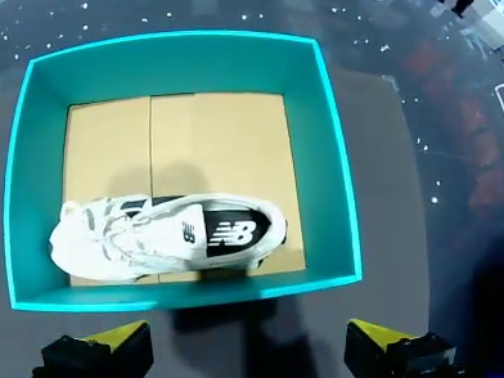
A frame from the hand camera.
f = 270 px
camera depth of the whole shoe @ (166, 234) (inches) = 11
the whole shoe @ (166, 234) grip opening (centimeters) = 8
